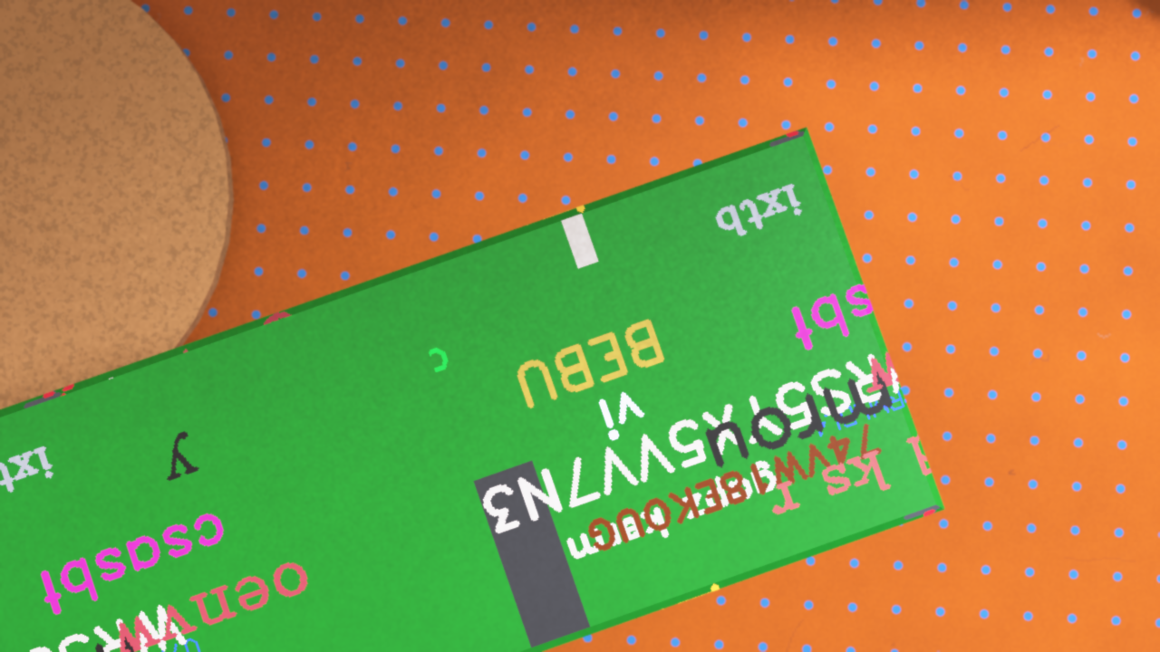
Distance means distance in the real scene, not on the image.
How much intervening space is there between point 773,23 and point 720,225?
0.174m

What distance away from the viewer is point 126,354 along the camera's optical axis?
292 mm

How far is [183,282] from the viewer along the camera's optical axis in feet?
0.961

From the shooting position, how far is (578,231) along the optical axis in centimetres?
13.5

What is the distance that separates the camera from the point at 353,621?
13.4 centimetres

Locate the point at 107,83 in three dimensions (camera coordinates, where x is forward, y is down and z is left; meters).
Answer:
(0.295, -0.049, 0.096)

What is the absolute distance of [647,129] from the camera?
0.977 feet

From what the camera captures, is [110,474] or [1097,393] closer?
[110,474]

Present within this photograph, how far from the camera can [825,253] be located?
135 millimetres

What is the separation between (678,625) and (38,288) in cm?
14.6

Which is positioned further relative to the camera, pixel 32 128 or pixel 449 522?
pixel 32 128

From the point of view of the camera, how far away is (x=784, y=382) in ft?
0.441

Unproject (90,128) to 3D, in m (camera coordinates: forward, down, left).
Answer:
(0.294, -0.040, 0.099)

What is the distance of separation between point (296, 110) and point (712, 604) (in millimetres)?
132

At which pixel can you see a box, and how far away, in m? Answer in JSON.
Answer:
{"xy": [478, 439], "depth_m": 0.134}

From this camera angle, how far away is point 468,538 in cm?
13.4

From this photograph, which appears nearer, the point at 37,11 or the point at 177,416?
the point at 177,416

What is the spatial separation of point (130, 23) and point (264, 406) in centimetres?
18.5
